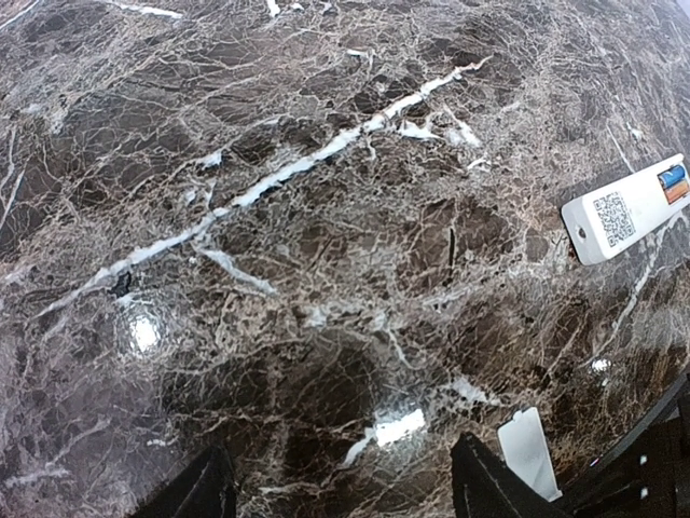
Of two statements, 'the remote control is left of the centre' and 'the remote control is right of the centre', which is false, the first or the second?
the first
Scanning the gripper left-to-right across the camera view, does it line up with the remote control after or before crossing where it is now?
after
